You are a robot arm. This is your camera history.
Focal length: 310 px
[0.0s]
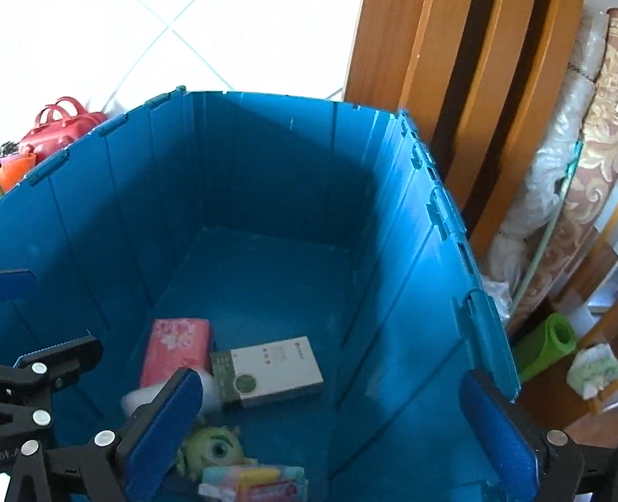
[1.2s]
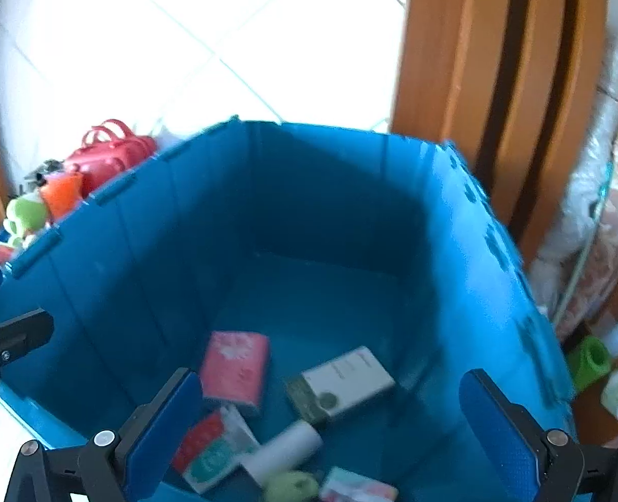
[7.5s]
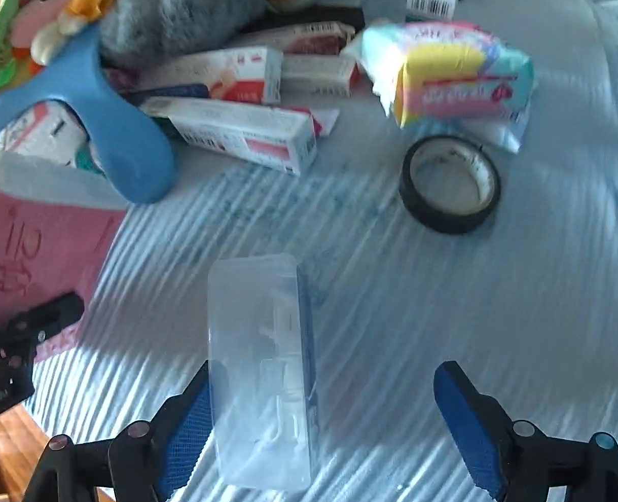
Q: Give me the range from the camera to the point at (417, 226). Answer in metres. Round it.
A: Roughly 0.15 m from the viewpoint.
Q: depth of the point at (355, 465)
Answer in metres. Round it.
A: Maybe 0.13 m.
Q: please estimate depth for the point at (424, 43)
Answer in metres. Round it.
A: About 0.12 m from the camera.
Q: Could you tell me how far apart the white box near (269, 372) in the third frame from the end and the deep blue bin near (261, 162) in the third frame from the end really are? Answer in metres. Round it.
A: Just about 0.35 m.
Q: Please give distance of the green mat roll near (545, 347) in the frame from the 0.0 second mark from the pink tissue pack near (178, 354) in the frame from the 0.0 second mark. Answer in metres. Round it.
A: Looks like 0.97 m.
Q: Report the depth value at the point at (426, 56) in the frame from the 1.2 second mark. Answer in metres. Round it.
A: Maybe 0.47 m.
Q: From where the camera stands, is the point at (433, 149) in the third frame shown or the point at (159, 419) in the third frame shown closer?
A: The point at (159, 419) in the third frame shown is nearer the lens.
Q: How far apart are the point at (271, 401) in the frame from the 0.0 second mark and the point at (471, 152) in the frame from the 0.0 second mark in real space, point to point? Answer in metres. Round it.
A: They're about 0.60 m apart.
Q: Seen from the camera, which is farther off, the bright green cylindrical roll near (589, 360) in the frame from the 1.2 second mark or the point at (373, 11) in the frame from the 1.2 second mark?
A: Probably the bright green cylindrical roll near (589, 360) in the frame from the 1.2 second mark.
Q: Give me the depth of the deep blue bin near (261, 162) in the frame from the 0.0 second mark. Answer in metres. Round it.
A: Maybe 0.53 m.
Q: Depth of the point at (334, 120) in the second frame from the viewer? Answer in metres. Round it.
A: 0.69 m.
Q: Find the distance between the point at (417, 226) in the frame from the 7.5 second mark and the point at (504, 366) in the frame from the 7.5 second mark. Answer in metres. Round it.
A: Estimated: 0.08 m.
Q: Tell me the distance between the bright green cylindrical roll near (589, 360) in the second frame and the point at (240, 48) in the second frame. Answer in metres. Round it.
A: I get 1.29 m.
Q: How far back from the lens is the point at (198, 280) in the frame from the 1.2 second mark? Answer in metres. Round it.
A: Somewhere near 0.47 m.
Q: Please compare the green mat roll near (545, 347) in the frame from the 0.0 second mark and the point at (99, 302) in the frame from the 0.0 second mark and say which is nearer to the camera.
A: The point at (99, 302) in the frame from the 0.0 second mark, I think.
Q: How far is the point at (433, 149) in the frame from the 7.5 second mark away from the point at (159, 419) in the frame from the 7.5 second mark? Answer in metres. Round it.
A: Just about 0.18 m.
